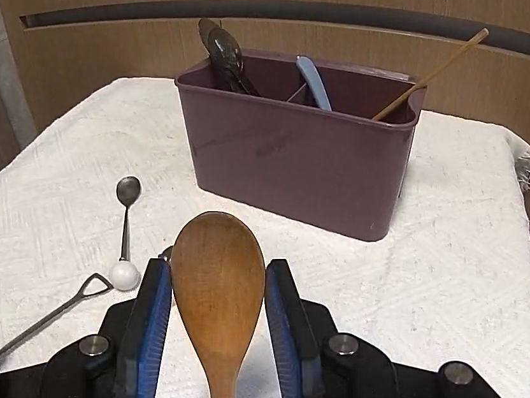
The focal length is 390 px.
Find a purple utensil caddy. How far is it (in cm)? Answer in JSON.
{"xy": [299, 150], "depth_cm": 27.3}
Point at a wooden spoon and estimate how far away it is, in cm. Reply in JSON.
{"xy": [220, 297], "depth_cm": 11.3}
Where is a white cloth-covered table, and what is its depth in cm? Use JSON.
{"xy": [443, 310], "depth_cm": 22.3}
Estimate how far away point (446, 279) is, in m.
0.24
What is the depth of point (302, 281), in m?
0.26
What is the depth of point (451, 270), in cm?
24.7
